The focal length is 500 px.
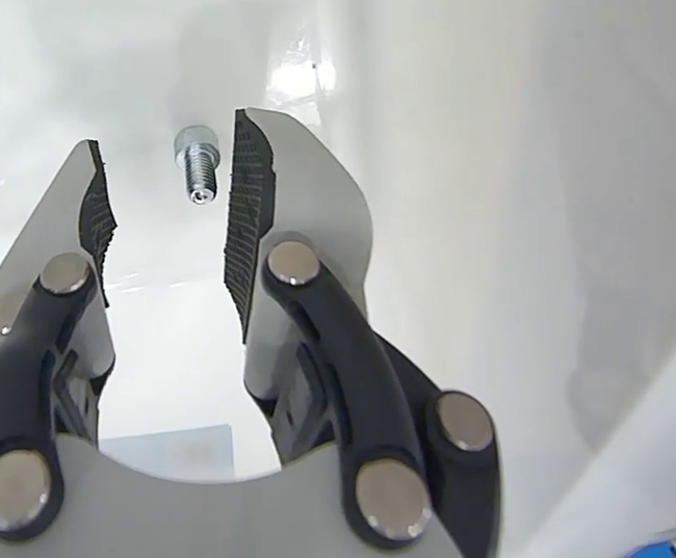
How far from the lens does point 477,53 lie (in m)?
0.126

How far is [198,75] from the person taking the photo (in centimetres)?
11.4

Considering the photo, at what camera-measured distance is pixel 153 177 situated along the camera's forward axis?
13.8 cm

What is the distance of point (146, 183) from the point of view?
140mm

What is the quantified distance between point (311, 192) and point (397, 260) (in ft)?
0.331

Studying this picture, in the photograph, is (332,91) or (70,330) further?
(332,91)

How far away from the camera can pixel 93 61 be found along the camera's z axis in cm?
10.4

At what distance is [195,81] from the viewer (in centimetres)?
11.5

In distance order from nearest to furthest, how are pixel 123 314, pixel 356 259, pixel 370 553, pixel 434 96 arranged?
1. pixel 370 553
2. pixel 356 259
3. pixel 434 96
4. pixel 123 314

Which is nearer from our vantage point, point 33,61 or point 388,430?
point 388,430

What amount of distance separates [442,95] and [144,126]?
0.265ft

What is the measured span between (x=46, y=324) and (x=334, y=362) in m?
0.043

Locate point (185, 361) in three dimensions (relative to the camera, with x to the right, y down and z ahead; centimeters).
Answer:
(-7.0, 3.9, 23.1)

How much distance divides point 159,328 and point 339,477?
0.155 metres

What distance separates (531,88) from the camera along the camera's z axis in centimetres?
13.7

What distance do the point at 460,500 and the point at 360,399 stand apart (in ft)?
0.055

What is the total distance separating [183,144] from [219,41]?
0.031 meters

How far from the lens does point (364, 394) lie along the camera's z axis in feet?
0.246

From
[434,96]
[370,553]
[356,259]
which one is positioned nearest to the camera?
[370,553]

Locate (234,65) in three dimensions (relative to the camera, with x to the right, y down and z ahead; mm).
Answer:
(-25, -51, 114)

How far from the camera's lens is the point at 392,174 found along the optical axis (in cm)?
15.6

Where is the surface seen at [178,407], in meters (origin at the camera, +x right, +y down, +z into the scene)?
(-0.085, 0.068, 0.269)

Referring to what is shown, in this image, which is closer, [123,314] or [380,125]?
[380,125]
